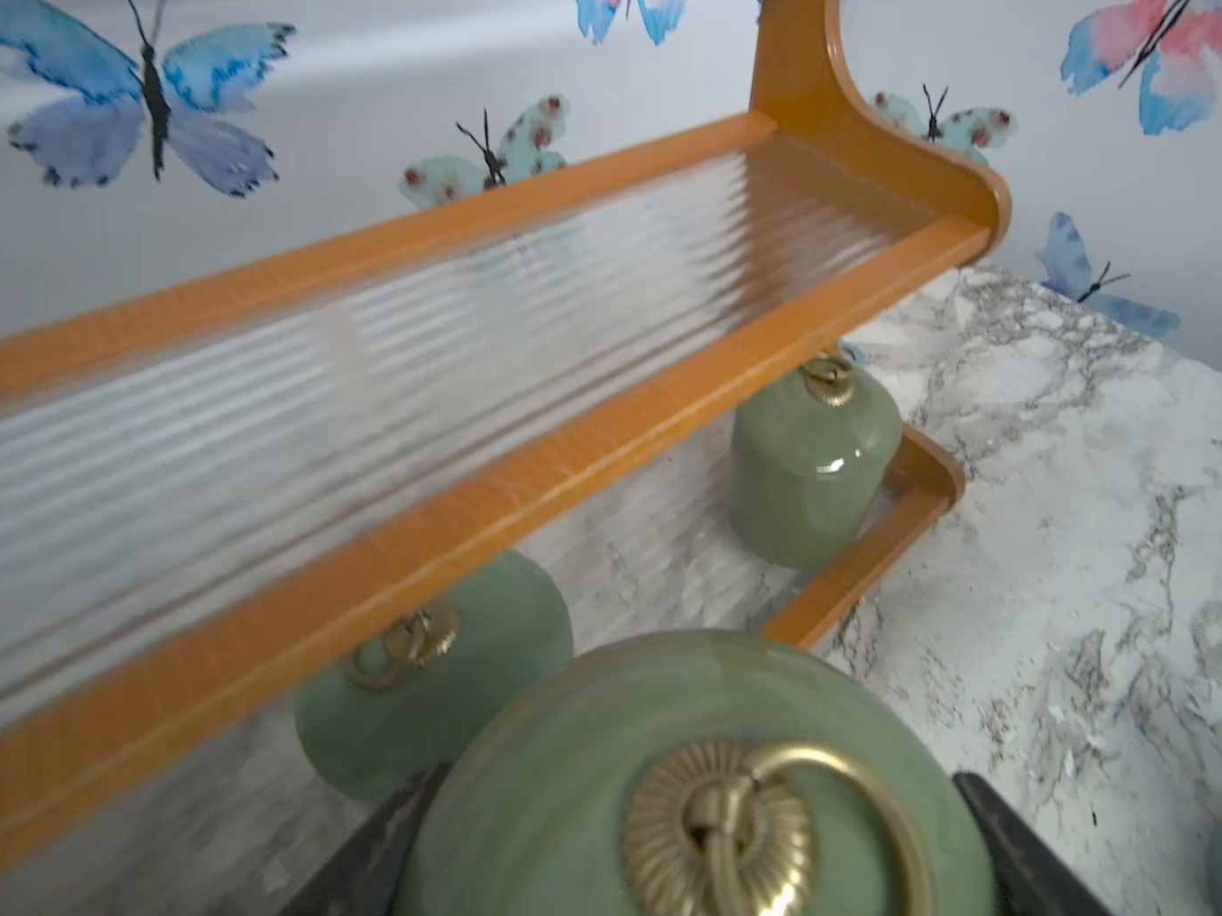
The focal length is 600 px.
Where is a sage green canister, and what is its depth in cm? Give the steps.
Position in the image: (818, 430)
Edges: (758, 555), (850, 360)
Apparent span = sqrt((850 - 758)**2 + (555 - 360)**2) = 216 px
True span ~ 9.8 cm
Distance = focal length * true span / apparent span = 600 * 9.8 / 216 = 27.2 cm
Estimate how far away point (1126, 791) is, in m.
0.276
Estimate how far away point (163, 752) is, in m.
0.112
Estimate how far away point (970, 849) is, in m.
0.072
